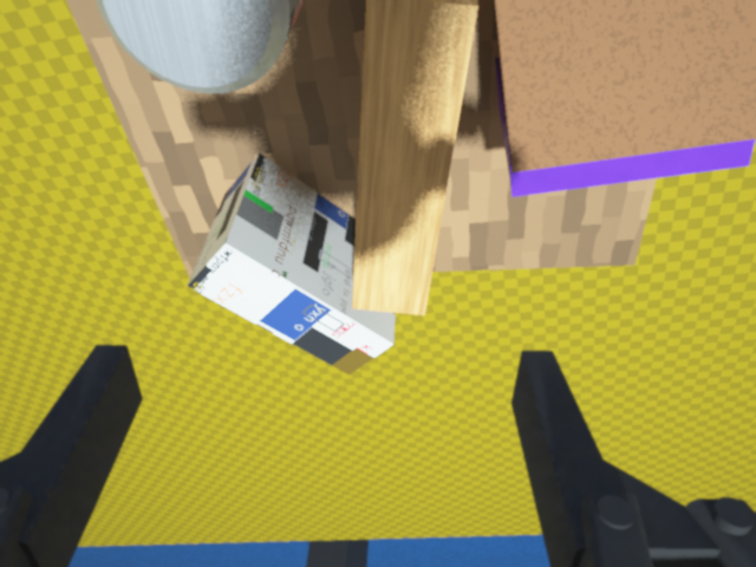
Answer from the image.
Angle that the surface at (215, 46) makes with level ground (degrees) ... 0°
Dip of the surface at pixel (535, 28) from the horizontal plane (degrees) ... 32°
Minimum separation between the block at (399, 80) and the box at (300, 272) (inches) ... 0.5 inches
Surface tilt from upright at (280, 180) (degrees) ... 0°
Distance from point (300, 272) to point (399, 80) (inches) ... 5.0 inches
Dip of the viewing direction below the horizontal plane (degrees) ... 45°
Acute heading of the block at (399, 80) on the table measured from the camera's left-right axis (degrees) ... 86°
